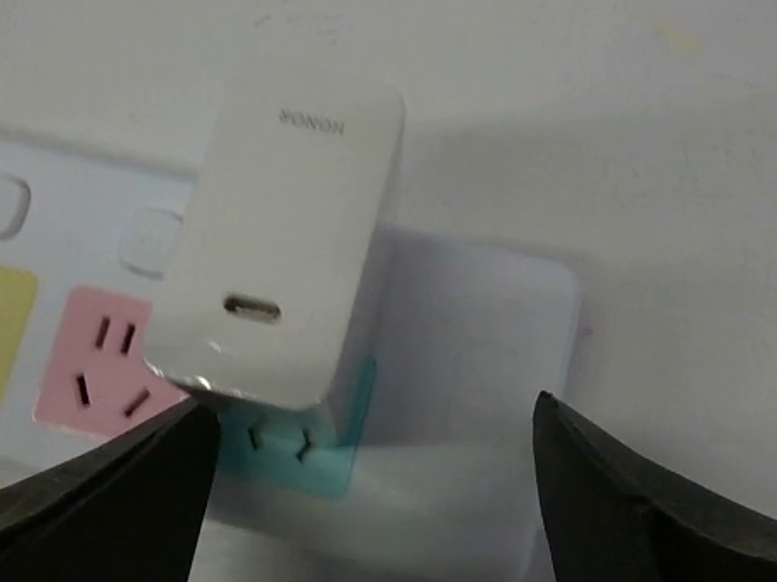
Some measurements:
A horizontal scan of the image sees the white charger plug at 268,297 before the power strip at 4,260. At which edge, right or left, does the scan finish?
Left.
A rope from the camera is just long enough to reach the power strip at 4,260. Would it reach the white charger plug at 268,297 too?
Yes.
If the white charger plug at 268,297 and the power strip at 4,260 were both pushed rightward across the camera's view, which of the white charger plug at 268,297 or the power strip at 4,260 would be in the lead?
The white charger plug.
